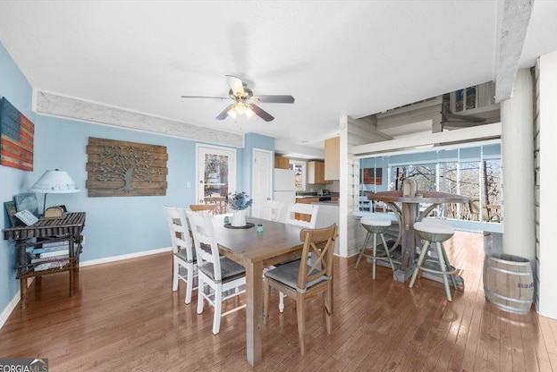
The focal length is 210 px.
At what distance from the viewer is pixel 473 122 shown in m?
4.50

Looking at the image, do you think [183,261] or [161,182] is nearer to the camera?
[183,261]

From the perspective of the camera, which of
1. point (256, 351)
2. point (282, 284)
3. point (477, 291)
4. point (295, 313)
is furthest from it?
point (477, 291)

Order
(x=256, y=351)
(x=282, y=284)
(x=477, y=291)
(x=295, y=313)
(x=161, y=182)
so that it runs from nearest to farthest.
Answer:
(x=256, y=351), (x=282, y=284), (x=295, y=313), (x=477, y=291), (x=161, y=182)

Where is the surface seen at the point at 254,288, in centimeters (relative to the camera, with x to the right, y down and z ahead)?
(-17, 70, 147)

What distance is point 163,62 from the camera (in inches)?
87.0

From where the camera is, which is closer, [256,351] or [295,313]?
[256,351]

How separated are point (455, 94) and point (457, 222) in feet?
9.65

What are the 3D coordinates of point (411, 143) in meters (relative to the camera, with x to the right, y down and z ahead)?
(2.10, -0.67, 3.41)

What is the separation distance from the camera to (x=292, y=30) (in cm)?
175

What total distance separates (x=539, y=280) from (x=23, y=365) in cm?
436

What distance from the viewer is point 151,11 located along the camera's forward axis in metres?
1.57

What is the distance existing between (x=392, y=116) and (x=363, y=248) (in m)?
3.02

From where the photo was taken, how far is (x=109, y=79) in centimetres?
258

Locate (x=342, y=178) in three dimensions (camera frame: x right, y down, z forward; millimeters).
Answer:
(1168, -138, 3908)

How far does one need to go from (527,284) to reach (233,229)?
9.58 ft

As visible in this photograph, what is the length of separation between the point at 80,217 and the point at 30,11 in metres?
2.15

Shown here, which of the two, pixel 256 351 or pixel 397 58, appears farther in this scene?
pixel 397 58

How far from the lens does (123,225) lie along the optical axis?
3642mm

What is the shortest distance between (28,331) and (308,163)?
22.8 ft

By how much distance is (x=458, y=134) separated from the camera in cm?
297

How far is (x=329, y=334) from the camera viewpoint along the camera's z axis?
1.81m

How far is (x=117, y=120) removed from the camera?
3.52 meters
